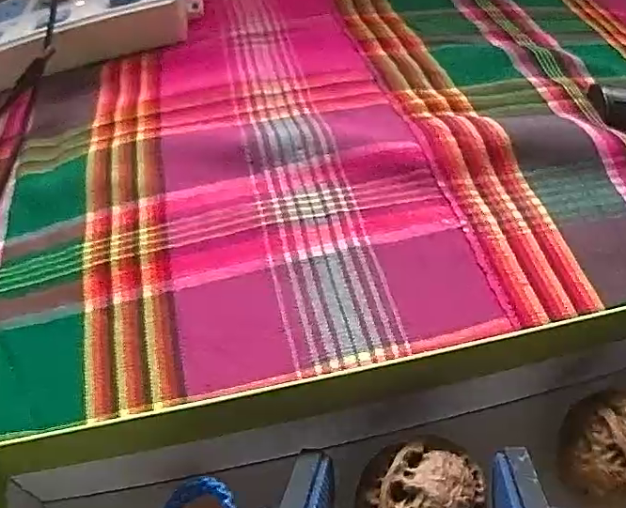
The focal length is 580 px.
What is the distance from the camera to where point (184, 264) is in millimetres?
184

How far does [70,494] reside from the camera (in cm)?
13.1

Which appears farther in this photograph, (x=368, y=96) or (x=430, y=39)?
(x=430, y=39)

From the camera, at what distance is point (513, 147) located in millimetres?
210

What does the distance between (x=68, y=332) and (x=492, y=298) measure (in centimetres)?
13.2

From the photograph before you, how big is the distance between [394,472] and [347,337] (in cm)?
5.6

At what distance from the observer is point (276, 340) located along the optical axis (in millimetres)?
164

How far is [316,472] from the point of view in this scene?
107 millimetres

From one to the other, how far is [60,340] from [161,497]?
0.062m

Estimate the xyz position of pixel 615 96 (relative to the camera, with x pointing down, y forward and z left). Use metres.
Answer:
(-0.075, 0.230, -0.133)

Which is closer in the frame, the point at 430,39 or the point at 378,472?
the point at 378,472

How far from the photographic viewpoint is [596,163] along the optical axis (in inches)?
8.15

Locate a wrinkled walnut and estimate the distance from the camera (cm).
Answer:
[419,507], 10.5 cm

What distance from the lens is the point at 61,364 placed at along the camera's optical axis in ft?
0.531

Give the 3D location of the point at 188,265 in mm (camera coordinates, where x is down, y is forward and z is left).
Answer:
(3, 183, 40)

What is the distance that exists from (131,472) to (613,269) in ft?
0.524

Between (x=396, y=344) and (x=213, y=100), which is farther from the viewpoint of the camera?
(x=213, y=100)

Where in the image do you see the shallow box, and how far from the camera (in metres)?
(319, 399), 0.121 metres

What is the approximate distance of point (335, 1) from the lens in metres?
0.306
